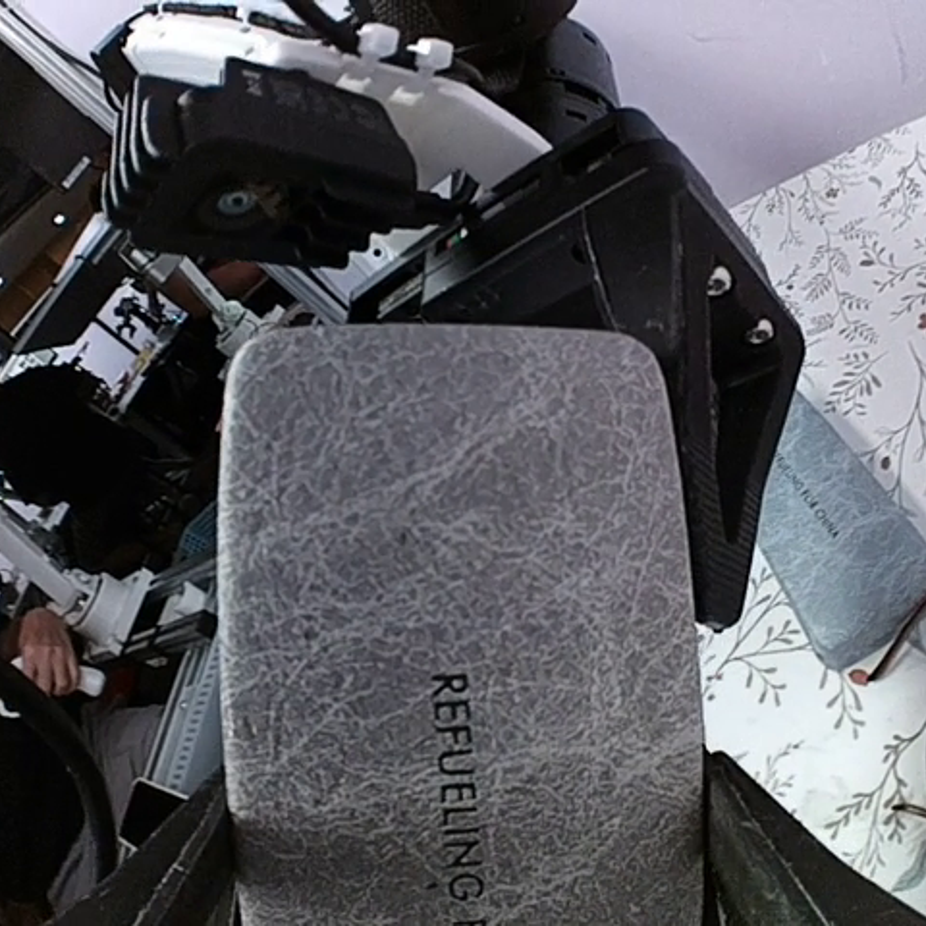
The left-right offset of the grey case at (463, 708) with respect to the end effector is 0.002 m left.
Aligning the fingers with the grey case at (463, 708), as seen in the wrist camera, takes a vertical move of 0.025 m up.
